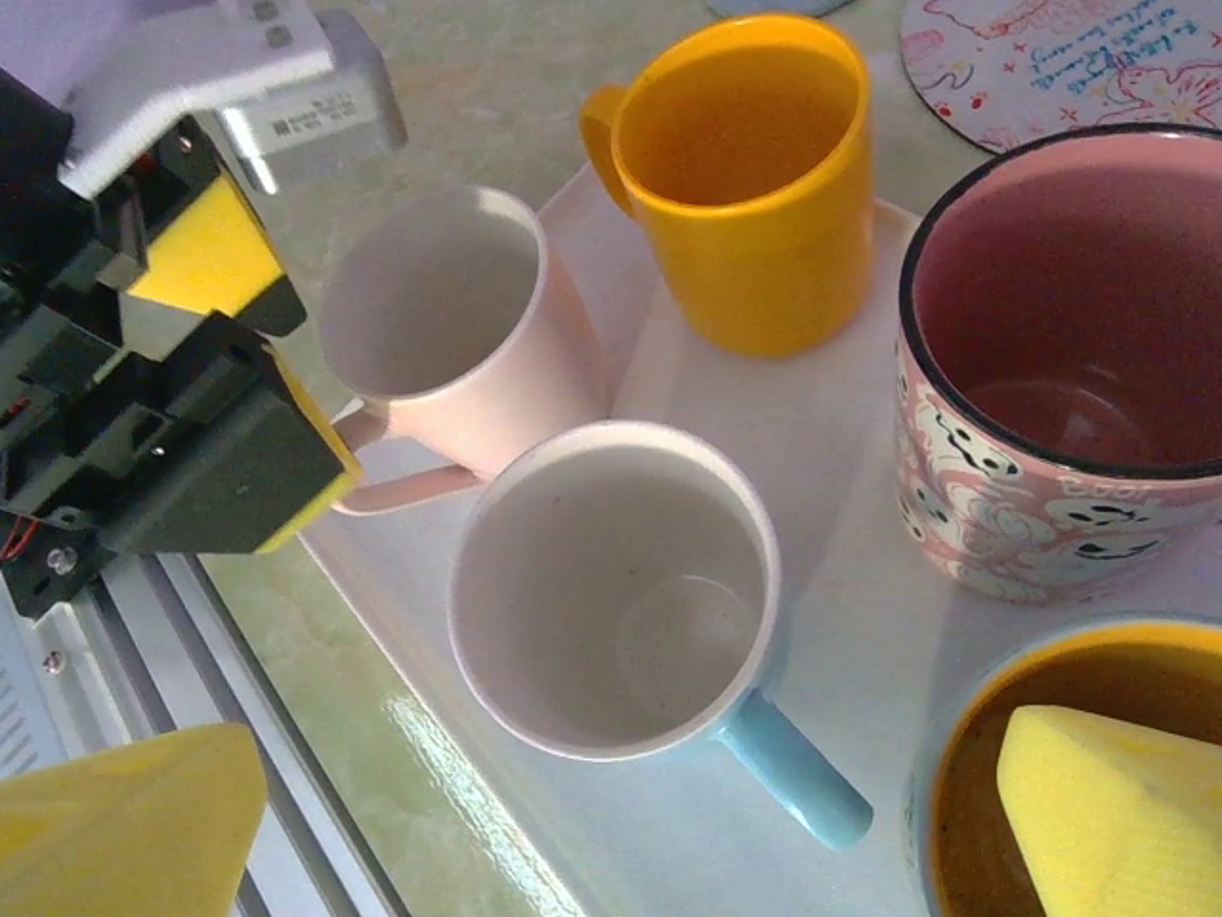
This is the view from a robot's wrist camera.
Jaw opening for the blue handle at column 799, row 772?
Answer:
Looks like 1.3 cm.
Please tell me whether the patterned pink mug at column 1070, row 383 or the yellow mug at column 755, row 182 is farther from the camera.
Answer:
The yellow mug sits farther back.
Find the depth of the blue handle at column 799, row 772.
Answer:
Somewhere near 15.7 cm.
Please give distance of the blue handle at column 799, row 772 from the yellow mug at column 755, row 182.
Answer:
23.4 cm or so.
